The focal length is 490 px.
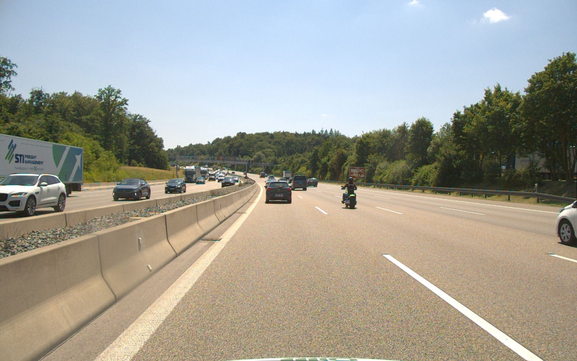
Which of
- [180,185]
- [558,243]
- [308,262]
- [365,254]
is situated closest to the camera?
[308,262]

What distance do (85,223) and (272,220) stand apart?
9.09 meters

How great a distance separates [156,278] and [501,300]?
4.92 m

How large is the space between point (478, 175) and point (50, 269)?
6137 centimetres

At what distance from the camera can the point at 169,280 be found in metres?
7.33

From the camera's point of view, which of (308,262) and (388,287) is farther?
(308,262)

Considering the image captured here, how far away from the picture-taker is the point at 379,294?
647 centimetres

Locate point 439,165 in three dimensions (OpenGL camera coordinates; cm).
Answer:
(1988, 160, -6583)

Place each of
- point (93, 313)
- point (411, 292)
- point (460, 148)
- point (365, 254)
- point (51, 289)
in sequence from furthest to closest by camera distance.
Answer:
point (460, 148) → point (365, 254) → point (411, 292) → point (93, 313) → point (51, 289)

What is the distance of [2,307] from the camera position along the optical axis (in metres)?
3.81

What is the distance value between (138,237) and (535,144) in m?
49.0

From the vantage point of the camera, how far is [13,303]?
3.92m

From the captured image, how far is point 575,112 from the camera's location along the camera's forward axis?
39858 mm

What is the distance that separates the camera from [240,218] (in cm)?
1884

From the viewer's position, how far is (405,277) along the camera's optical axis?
7.71m

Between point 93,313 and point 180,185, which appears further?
point 180,185

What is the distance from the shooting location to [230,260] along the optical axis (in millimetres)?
9222

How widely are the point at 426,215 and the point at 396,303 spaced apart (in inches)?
594

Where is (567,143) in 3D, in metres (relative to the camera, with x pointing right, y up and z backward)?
(26.64, 3.16, -47.16)

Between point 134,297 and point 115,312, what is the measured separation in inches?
28.1

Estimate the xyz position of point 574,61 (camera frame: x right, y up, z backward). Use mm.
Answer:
(24254, 9577, -41915)

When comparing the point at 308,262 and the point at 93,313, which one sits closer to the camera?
the point at 93,313

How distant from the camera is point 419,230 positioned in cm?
1473
